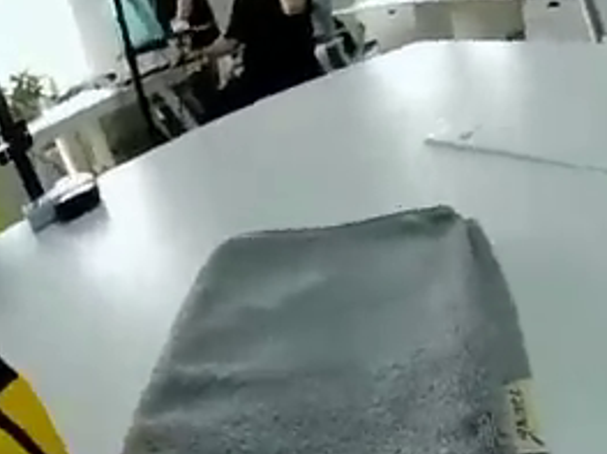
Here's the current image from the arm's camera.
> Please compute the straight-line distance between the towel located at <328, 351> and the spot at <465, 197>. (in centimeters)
Roughly 18.3 cm.
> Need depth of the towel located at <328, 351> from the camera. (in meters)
Close to 0.241 m.
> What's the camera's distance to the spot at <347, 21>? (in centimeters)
329.4 cm or so.
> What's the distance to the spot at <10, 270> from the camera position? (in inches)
Estimated at 19.1 in.
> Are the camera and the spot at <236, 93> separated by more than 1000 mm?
Yes
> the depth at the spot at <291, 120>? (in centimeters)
Around 68.9 cm.
